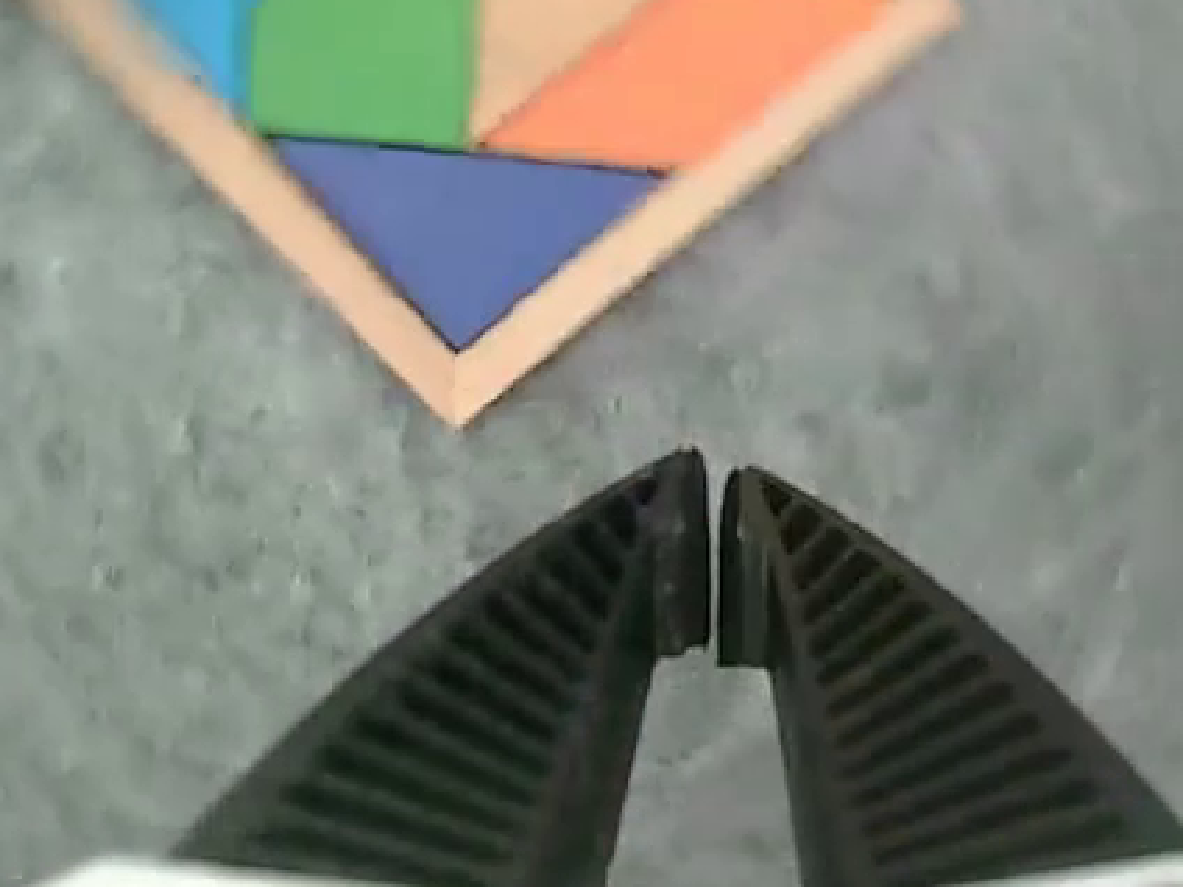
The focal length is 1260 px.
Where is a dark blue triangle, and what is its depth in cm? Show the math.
Position in the image: (467, 230)
Opposite edges: (452, 347), (467, 155)
Apparent span = sqrt((467 - 452)^2 + (347 - 155)^2) = 193 px
True span ≈ 3.5 cm
Depth = focal length * true span / apparent span = 1260 * 3.5 / 193 = 22.8 cm
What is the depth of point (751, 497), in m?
0.126
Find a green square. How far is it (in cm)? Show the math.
Position in the image: (364, 12)
Opposite edges: (255, 20), (472, 39)
Apparent span = sqrt((472 - 255)^2 + (39 - 20)^2) = 218 px
True span ≈ 3.6 cm
Depth = focal length * true span / apparent span = 1260 * 3.6 / 218 = 20.8 cm
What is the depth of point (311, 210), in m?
0.223
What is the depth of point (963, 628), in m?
0.104
